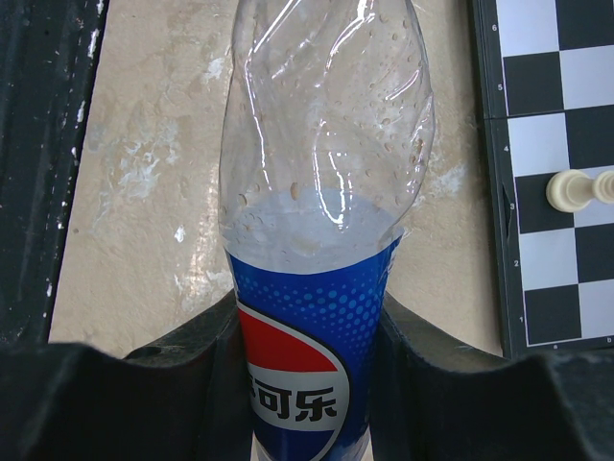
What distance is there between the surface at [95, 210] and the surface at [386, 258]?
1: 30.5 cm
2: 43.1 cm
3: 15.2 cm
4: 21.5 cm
4
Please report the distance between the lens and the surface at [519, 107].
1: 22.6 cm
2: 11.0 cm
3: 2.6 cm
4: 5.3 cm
1
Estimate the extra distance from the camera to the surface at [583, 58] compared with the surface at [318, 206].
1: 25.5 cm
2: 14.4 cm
2
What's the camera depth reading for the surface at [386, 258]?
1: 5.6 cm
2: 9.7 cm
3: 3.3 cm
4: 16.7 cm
2
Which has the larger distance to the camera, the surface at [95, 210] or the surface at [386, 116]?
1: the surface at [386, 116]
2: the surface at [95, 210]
2
